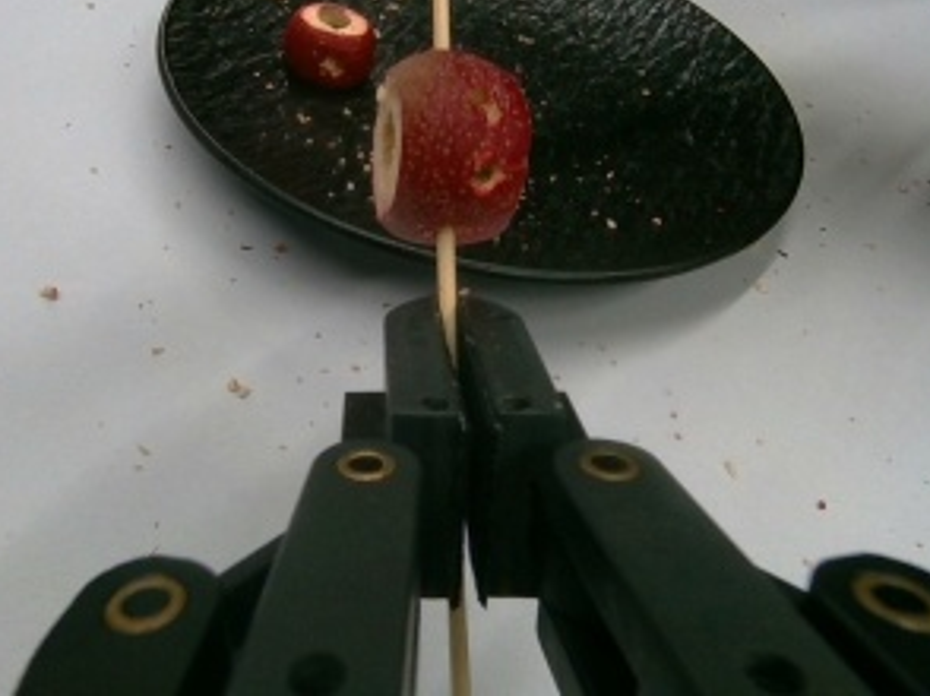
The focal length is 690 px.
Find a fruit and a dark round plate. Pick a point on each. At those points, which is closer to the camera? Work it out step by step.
Fruit: at (453, 105), depth ≈ 8.3 cm
Dark round plate: at (669, 159), depth ≈ 21.9 cm
Compare the depths: 8.3 < 21.9
Closer to the camera: fruit
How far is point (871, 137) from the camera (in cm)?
26.7
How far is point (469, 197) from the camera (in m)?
0.086
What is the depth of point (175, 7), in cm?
21.8
